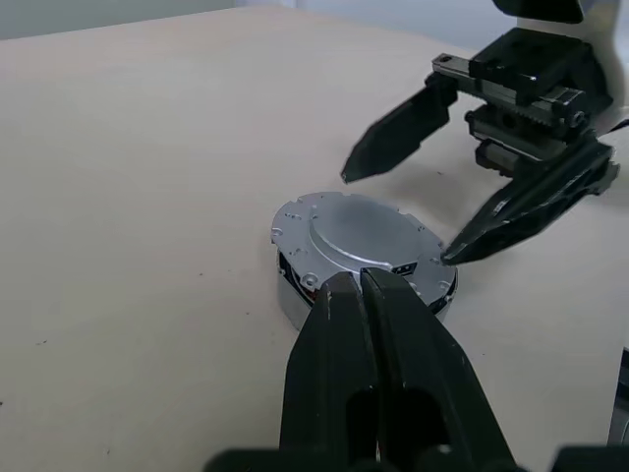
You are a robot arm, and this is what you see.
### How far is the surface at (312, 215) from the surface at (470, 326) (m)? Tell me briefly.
About 0.094 metres apart.

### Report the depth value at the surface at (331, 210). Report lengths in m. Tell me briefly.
I'd say 0.175 metres.

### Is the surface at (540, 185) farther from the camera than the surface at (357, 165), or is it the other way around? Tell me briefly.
The more distant is the surface at (357, 165).

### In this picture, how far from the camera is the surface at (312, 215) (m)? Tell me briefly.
I'd estimate 0.172 metres.

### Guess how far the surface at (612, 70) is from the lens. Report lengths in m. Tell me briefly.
I'd say 0.151 metres.

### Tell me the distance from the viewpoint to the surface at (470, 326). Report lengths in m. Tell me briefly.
0.188 metres or so.

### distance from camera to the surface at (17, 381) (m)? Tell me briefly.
It's about 0.145 metres away.

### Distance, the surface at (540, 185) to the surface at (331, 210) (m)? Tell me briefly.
roughly 0.083 metres

